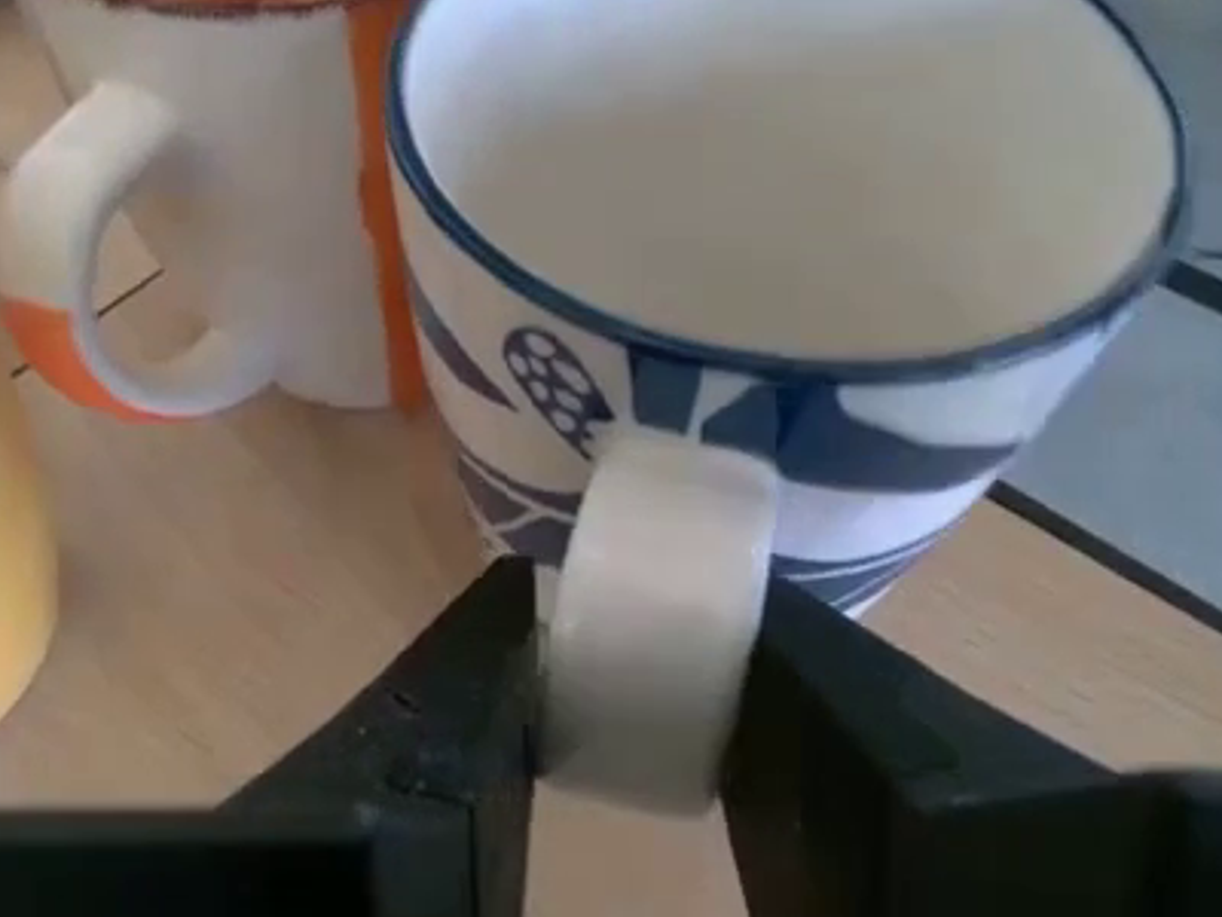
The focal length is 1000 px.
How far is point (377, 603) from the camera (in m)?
0.189
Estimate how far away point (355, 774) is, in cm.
6.3
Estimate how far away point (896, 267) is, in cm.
13.9
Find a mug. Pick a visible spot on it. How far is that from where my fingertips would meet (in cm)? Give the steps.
Where the fingertips would meet: at (603, 617), depth: about 10.9 cm
Mug: at (829, 71), depth: about 13.9 cm
Forward = object depth - fingertip depth = 13.9 - 10.9 = 3.0 cm
Right of the fingertips: about 3.5 cm
Down from the fingertips: about -7.1 cm
Distance = sqrt(forward^2 + right^2 + down^2) = sqrt(3.0^2 + 3.5^2 + (-7.1)^2) = 8.5 cm
